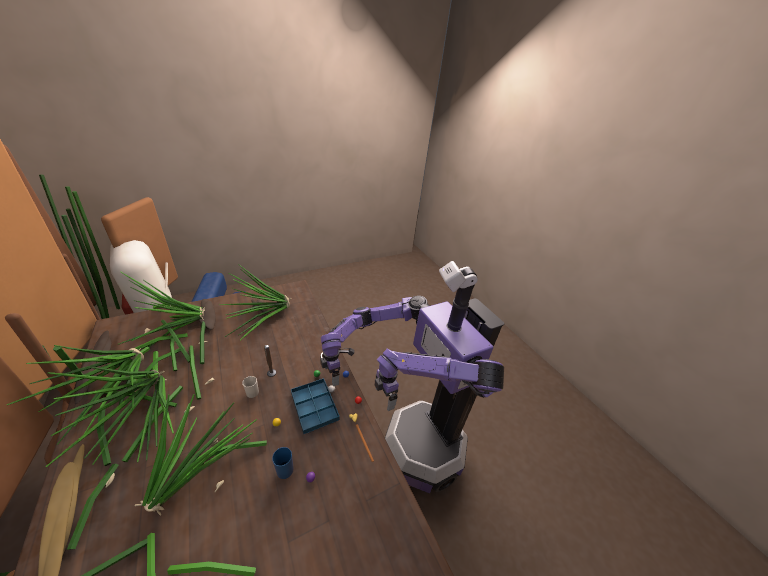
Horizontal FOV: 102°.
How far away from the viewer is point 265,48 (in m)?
2.408

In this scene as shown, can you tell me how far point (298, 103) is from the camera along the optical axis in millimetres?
2713

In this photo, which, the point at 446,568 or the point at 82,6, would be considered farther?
the point at 82,6

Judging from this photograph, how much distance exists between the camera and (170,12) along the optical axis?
208.5cm

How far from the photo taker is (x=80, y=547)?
0.961 metres

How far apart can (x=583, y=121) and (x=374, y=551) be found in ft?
8.941

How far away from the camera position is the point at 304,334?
5.813ft

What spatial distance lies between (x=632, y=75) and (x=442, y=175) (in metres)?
1.939

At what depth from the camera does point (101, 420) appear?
120.3cm

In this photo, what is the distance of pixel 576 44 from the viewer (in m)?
2.103

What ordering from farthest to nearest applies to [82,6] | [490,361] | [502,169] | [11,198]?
[502,169]
[82,6]
[11,198]
[490,361]

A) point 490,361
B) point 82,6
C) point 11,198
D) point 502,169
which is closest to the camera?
point 490,361

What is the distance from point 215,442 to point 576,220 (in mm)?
2648

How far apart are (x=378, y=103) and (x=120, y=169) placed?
89.11 inches

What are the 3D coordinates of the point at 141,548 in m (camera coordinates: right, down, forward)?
(-0.759, 0.816, 0.971)

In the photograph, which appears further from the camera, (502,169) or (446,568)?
(502,169)

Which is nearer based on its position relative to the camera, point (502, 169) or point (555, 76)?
point (555, 76)

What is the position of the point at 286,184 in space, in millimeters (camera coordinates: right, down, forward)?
(-959, -1018, 3050)

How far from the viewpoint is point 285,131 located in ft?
9.148

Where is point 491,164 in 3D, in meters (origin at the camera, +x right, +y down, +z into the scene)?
(1.024, -1.177, 2.954)

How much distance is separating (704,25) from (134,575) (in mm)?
3283

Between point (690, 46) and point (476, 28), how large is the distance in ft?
5.778

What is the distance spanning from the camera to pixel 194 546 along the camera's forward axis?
98.5 cm
